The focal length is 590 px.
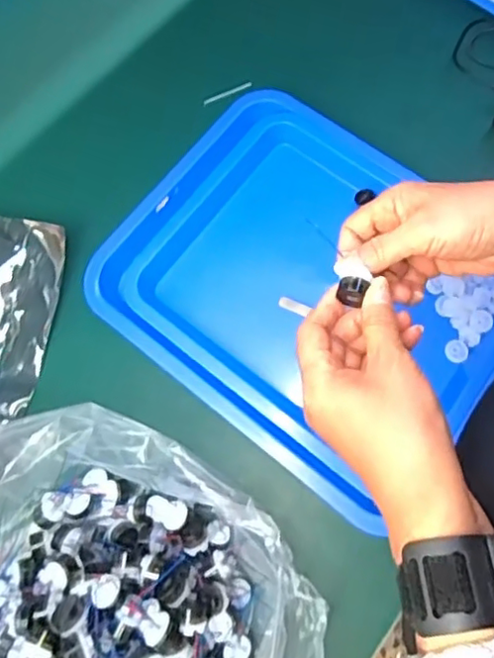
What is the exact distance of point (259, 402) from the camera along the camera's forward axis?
0.559m

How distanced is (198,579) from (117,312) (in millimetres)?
236

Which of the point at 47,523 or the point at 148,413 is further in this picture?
the point at 148,413

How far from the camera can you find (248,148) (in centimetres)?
62.3

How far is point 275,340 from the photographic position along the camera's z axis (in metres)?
0.614

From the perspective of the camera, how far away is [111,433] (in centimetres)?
55.4

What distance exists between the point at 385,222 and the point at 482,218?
66 millimetres

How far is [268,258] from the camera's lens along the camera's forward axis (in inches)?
25.06

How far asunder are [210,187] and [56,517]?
32.9 centimetres

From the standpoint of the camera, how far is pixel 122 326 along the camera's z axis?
1.933ft

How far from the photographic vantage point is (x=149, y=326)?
583 mm

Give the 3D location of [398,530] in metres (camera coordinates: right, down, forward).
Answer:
(0.073, 0.092, 0.302)

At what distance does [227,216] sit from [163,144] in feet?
0.614

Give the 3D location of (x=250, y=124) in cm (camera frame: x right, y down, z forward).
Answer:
(0.4, -22.3, 61.5)

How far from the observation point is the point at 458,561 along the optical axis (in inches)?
10.96

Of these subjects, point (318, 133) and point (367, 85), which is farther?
point (367, 85)

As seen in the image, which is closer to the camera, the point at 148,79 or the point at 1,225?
the point at 1,225

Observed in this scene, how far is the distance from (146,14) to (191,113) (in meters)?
0.171

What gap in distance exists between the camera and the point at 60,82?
803mm

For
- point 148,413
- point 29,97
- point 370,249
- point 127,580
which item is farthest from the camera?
point 29,97

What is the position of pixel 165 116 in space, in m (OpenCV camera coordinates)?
(-0.106, -0.281, 0.753)

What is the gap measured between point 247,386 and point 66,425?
156 mm

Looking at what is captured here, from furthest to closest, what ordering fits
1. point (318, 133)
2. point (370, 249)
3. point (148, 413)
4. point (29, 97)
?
point (29, 97) > point (148, 413) > point (318, 133) > point (370, 249)
